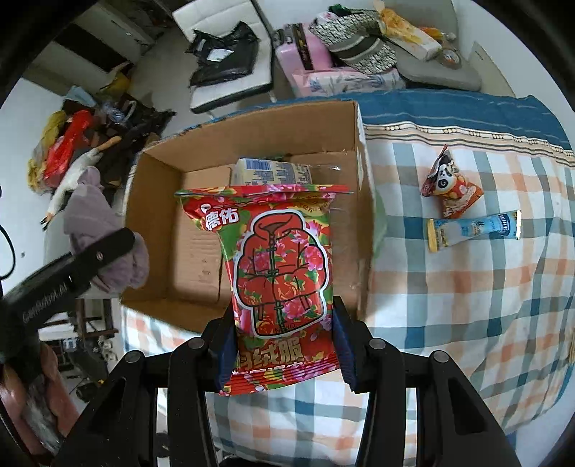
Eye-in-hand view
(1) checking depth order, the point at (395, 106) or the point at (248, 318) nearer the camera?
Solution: point at (248, 318)
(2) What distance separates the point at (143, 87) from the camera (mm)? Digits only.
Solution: 1867
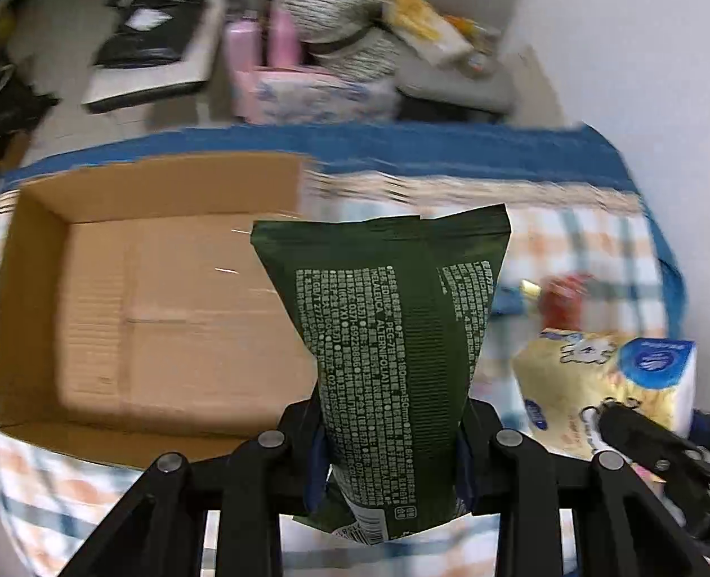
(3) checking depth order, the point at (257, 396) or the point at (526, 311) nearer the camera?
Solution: point at (257, 396)
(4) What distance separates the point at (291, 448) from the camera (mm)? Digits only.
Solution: 80
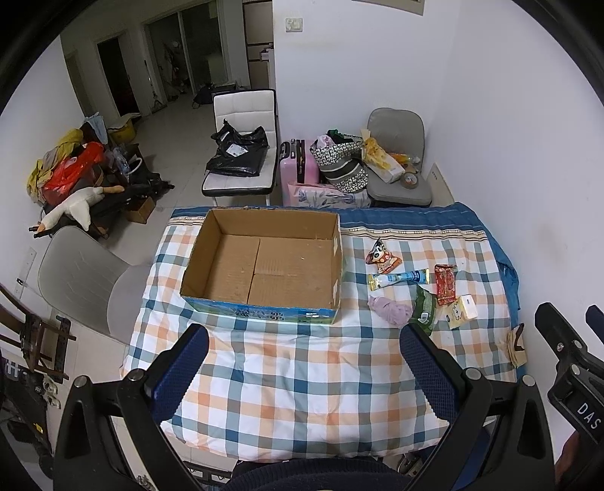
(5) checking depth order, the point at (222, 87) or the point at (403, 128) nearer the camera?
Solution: point at (403, 128)
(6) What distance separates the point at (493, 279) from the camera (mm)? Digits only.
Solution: 545
